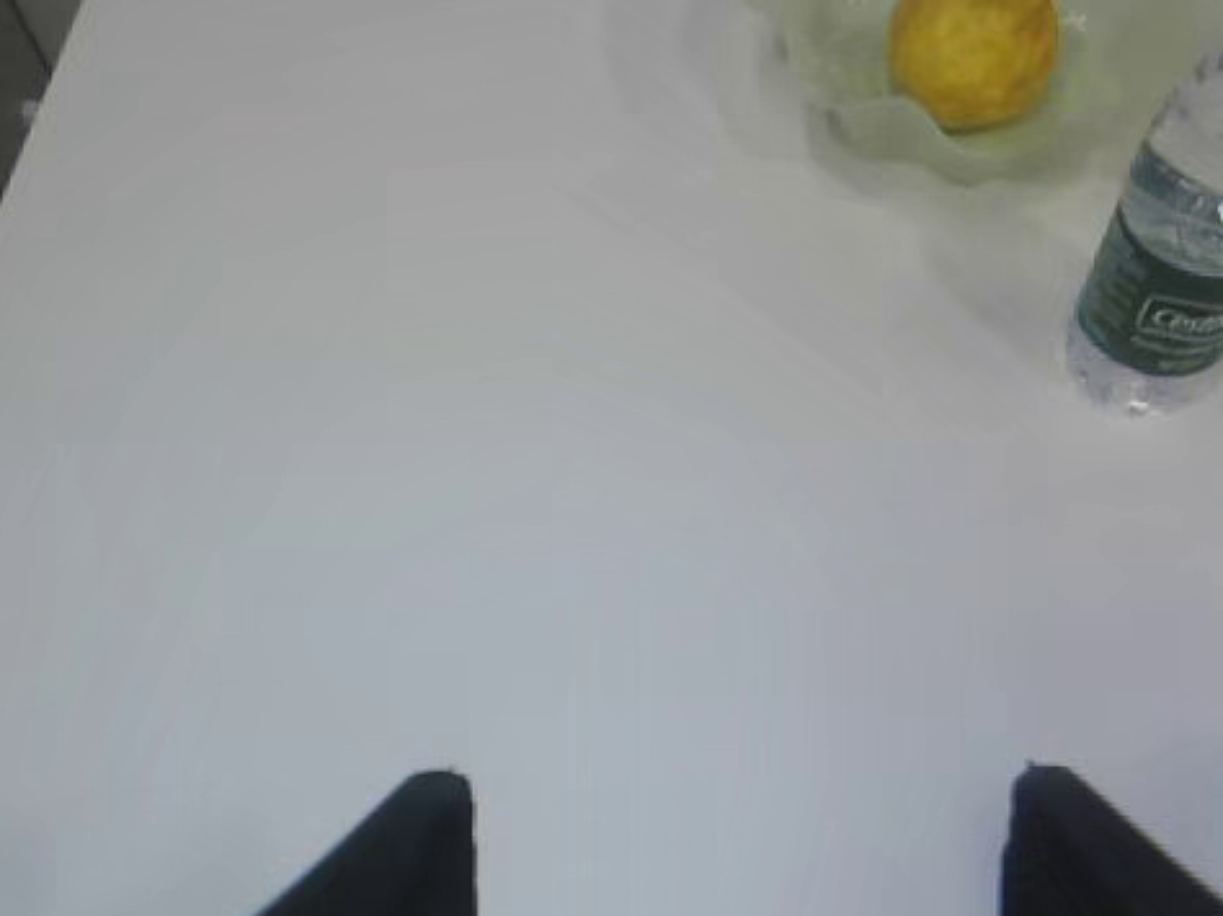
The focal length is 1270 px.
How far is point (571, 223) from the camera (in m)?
0.49
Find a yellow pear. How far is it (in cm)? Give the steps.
Location: (971, 27)
Edges: (891, 38), (1056, 38)
Apparent size = 1056 - 891 = 165 px
True size ≈ 6.4 cm
Depth = focal length · true size / apparent size = 1270 · 6.4 / 165 = 49.3 cm
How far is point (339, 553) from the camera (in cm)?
41.3
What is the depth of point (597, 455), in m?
0.44
